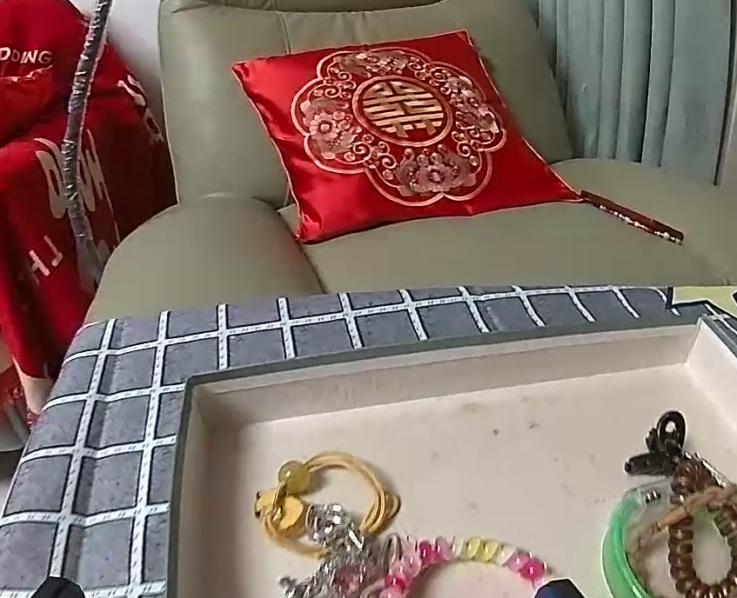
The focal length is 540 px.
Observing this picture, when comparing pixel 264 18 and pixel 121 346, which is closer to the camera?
pixel 121 346

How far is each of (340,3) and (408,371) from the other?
0.91 metres

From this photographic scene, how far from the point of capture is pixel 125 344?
0.32m

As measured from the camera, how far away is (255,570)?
18.0 centimetres

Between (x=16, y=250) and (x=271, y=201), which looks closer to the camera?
(x=16, y=250)

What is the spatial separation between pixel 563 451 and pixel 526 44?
1011 millimetres

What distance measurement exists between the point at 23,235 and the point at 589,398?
662 millimetres

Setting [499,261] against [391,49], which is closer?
[499,261]

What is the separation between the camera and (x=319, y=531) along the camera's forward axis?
0.19 metres

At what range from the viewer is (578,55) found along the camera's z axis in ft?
3.56

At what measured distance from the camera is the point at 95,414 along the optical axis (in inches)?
10.41

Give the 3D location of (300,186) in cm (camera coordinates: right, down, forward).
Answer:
(-9.1, -16.0, 74.0)

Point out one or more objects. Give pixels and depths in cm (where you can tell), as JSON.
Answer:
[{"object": "cloth-covered table", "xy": [95, 461], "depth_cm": 23.7}, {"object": "silver chain", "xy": [330, 574]}, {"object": "yellow hair tie", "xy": [347, 495]}, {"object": "red cushion", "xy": [404, 130], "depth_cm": 74.8}]

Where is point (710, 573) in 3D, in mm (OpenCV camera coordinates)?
(149, 102, 171)

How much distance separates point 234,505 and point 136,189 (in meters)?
1.07

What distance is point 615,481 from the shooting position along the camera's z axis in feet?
0.71

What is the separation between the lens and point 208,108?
2.857ft

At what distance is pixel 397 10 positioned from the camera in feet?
3.12
